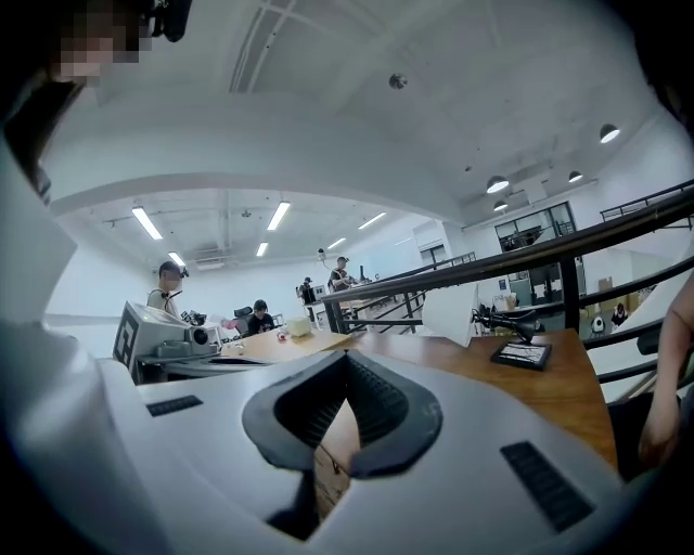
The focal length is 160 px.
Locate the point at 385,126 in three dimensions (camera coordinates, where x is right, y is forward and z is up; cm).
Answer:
(59.9, 212.3, 241.6)

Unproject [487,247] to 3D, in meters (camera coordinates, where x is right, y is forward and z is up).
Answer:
(5.018, 4.884, 0.939)

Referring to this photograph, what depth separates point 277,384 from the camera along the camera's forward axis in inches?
2.39

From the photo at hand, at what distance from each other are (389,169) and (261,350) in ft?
9.754

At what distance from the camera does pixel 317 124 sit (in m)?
1.650

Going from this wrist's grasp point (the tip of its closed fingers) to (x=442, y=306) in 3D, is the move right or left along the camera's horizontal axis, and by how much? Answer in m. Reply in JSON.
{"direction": "right", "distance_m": 0.300}

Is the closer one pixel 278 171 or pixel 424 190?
pixel 278 171

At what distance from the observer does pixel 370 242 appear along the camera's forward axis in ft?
18.870

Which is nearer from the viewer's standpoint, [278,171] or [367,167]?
[278,171]

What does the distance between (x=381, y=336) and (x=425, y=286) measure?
0.343 m

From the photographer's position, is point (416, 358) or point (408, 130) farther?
point (408, 130)

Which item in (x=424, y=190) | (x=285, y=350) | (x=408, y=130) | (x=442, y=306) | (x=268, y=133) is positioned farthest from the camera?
(x=424, y=190)

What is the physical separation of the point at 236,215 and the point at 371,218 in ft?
12.709

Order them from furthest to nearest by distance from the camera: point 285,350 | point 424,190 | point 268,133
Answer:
point 424,190 → point 268,133 → point 285,350

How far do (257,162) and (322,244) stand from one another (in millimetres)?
4583

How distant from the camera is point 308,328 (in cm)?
117.2

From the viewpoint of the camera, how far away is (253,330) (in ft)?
6.813

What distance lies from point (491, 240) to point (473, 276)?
6528 millimetres

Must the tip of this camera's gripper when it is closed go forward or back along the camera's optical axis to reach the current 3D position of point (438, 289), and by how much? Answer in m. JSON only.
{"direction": "forward", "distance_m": 0.411}

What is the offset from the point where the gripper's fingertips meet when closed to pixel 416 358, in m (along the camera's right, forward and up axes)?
(0.240, 0.396, -0.238)

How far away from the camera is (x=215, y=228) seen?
3476mm

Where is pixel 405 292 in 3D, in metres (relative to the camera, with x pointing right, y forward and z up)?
(0.276, 0.781, -0.092)

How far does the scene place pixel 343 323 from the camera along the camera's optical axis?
1.281 m

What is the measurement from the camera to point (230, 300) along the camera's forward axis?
179.99 inches

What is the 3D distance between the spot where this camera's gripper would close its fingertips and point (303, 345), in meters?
0.937

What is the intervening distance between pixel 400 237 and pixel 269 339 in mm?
5008

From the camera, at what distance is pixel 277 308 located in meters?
5.098
